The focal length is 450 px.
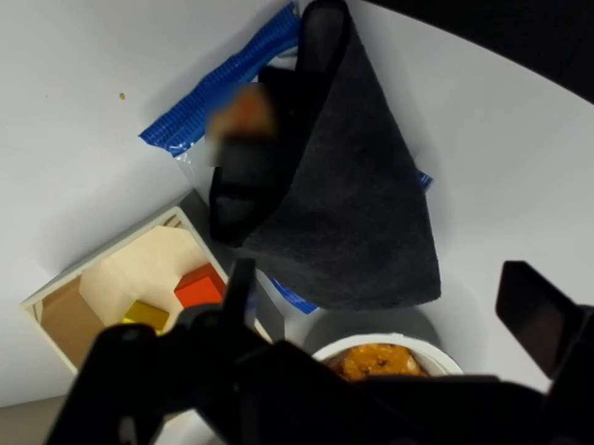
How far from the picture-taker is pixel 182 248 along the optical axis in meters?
0.36

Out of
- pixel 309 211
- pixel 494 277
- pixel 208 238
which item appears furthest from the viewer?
pixel 494 277

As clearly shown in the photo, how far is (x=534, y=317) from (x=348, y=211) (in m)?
0.15

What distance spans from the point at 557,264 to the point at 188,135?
1.033ft

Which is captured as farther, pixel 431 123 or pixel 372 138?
pixel 431 123

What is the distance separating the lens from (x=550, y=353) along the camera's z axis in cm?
13.0

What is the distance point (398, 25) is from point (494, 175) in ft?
0.45

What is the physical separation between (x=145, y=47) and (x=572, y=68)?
0.94 m

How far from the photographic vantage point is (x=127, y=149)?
34.1 cm

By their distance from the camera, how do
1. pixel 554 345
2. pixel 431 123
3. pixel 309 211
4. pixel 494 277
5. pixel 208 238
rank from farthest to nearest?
pixel 494 277, pixel 431 123, pixel 208 238, pixel 309 211, pixel 554 345

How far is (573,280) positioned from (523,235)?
2.42 inches

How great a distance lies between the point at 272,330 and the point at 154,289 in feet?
0.34

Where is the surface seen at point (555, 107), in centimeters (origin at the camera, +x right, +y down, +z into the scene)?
(19.5, -8.7, 34.7)

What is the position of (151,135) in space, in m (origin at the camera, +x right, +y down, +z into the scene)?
(-0.106, -0.063, 0.327)

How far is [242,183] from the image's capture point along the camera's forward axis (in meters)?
0.32

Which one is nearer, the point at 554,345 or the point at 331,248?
the point at 554,345

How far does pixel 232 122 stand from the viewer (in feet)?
1.05

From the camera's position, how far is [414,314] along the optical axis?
0.39 metres

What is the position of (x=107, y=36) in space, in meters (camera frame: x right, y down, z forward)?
(-0.134, -0.132, 0.320)

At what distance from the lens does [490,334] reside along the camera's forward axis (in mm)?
394

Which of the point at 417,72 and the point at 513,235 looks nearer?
the point at 417,72

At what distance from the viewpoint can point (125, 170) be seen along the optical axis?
345 mm

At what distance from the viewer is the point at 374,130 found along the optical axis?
28.4 cm
